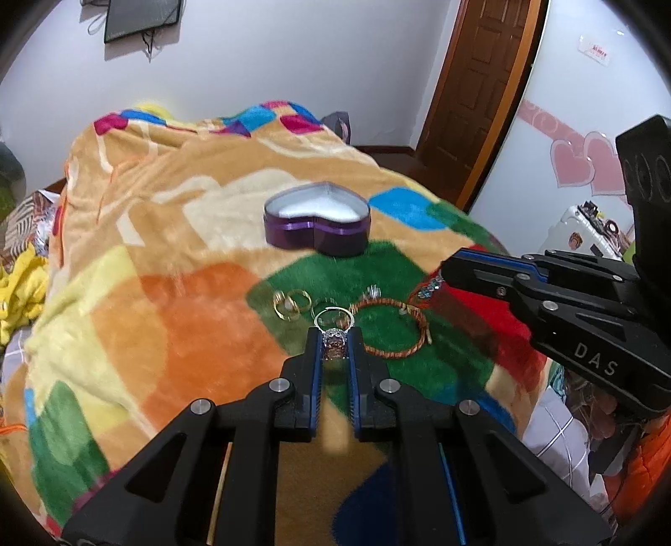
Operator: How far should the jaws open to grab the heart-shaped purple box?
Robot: That'd be about 102mm.
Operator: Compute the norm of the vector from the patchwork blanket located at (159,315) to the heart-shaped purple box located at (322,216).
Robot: About 152mm, straight-line.
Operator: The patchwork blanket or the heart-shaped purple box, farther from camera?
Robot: The heart-shaped purple box is further.
